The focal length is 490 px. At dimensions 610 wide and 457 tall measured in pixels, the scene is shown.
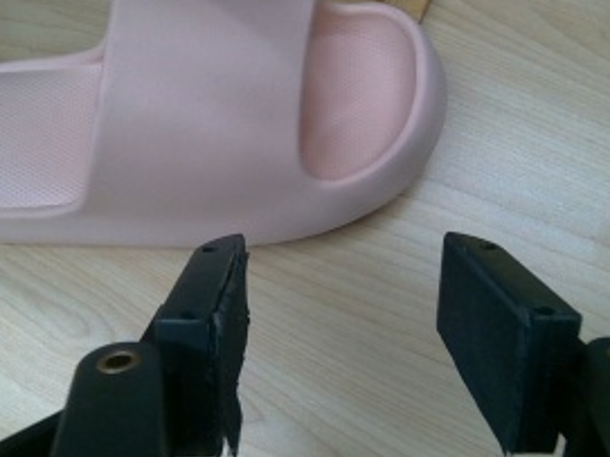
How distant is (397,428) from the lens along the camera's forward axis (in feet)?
0.653

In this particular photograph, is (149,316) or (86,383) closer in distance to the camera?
(86,383)

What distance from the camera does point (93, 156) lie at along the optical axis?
17.3 cm

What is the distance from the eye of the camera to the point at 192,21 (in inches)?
6.87

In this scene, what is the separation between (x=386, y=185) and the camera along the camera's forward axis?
0.199 meters

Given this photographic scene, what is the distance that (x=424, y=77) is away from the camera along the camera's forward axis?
19.6 centimetres

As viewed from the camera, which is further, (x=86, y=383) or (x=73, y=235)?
(x=73, y=235)

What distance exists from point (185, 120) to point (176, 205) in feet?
0.121

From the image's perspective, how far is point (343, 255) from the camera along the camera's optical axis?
222 mm

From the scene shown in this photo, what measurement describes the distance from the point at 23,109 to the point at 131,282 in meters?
0.094

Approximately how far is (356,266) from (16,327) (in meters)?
0.161

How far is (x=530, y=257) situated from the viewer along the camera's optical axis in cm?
21.4

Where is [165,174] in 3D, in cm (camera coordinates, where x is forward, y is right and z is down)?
(18.2, -5.2, -2.0)

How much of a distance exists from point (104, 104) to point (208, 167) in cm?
4.1

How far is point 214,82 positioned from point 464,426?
166 millimetres

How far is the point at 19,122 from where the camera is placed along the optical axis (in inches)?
8.79

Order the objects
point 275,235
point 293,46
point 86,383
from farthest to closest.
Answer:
point 275,235 → point 293,46 → point 86,383

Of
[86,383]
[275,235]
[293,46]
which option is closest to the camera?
[86,383]

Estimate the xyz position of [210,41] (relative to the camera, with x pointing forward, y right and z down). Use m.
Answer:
(0.175, -0.034, -0.067)

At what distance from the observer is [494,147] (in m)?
0.230

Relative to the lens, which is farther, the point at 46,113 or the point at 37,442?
the point at 46,113

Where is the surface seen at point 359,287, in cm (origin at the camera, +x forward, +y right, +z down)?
(21.7, 2.4, 2.6)

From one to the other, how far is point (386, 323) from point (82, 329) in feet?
0.454
